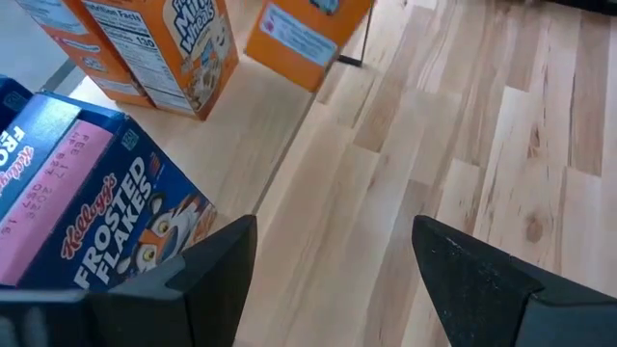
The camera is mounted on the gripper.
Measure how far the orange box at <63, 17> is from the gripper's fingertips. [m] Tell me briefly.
From the end effector fingertips to the orange box at <63, 17> it is 0.201 meters.
